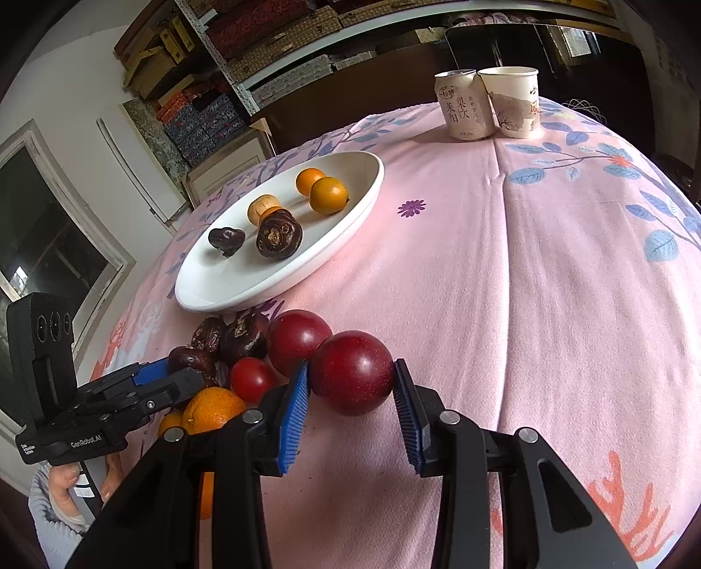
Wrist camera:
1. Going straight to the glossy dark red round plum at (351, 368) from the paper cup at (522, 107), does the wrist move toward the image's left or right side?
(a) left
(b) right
a
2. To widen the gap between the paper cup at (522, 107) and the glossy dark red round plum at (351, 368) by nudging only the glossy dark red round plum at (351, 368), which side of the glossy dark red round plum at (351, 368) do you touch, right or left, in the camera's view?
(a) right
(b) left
a
